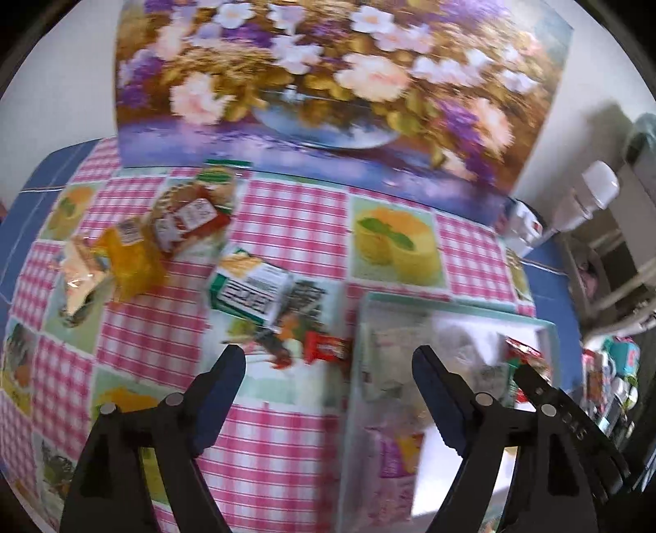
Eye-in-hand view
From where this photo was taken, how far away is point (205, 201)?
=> Approximately 9.1 in.
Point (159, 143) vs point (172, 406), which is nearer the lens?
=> Point (172, 406).
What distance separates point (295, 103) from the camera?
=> Approximately 9.0 in.
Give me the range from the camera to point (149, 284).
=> Approximately 7.7 in.
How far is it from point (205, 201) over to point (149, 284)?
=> Approximately 4.0 in.
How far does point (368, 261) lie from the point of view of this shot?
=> Approximately 10.4 in.
